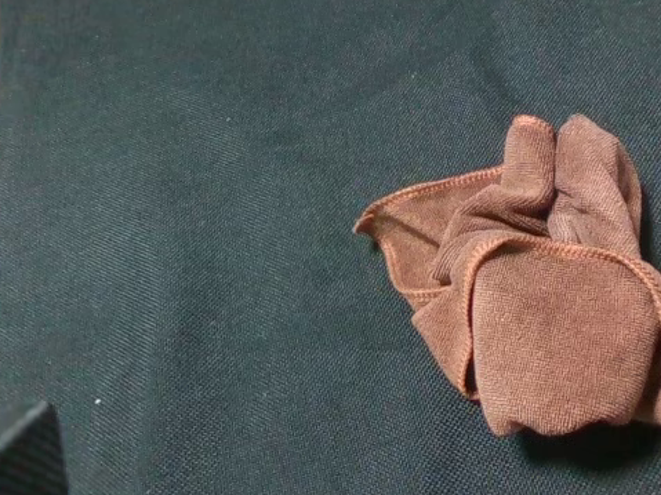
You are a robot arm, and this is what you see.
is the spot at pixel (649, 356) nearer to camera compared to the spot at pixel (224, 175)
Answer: yes
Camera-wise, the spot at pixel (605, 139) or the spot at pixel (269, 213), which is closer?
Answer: the spot at pixel (605, 139)
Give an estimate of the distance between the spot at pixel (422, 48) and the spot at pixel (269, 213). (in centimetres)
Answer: ~14 cm
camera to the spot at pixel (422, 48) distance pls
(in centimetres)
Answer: ~49 cm
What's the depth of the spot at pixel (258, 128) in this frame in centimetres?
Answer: ~49 cm
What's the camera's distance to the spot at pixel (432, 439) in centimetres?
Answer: ~37 cm
